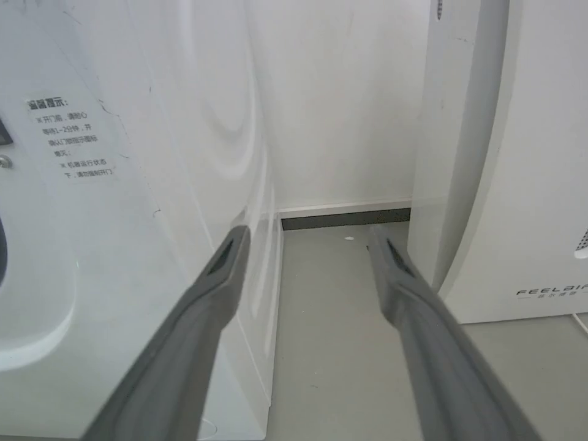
- Using depth, how far is the white appliance at (525, 183) from the wall at (337, 110), in centimeters?
- 40.8 centimetres
- Next: the white appliance at (525, 183) or the wall at (337, 110), which is closer to the camera?
- the white appliance
- camera to the surface at (85, 74) distance pls
In centimeters, please.
- 15.0 centimetres
- For this image, is the surface at (564, 412) less than 30 centimetres away from the camera? Yes or no?
- no
- Depth of the surface at (445, 90) from the viewer, in centimeters?
- 39.5 centimetres
